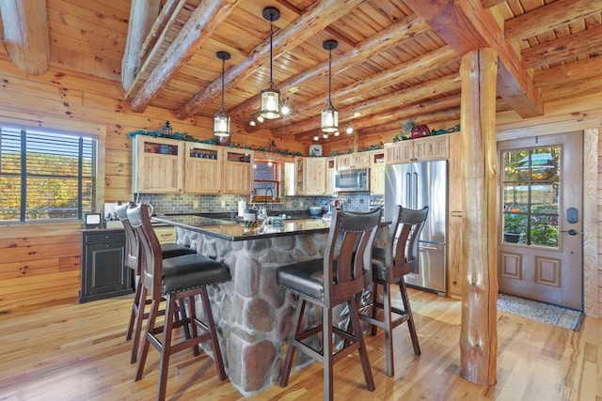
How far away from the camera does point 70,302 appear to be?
3.54 meters

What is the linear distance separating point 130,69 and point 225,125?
207 centimetres

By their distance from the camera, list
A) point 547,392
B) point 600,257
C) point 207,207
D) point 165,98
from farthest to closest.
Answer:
point 207,207, point 165,98, point 600,257, point 547,392

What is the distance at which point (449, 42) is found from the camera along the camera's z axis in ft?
6.57

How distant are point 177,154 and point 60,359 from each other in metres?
2.90

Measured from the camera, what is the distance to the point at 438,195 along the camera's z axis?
3926 mm

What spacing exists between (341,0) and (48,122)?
3.82 meters

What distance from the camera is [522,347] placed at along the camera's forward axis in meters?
2.51

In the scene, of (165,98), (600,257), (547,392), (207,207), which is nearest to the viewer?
(547,392)

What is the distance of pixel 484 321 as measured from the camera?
202 centimetres

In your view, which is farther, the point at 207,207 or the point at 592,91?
the point at 207,207

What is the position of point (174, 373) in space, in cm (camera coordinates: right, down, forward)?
(-92, 126, 212)

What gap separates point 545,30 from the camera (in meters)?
2.20

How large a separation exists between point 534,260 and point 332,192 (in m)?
3.37

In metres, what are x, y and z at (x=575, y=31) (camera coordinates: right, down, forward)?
(2.36, -1.45, 2.49)

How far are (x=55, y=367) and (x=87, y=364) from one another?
0.71 feet

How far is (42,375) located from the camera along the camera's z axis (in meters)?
2.07

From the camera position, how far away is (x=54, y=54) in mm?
3660

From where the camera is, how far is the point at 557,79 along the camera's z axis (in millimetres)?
3152

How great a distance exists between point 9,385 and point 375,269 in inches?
104

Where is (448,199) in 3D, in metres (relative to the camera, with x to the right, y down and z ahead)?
(1.97, -0.01, 3.88)

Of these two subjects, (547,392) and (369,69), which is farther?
(369,69)
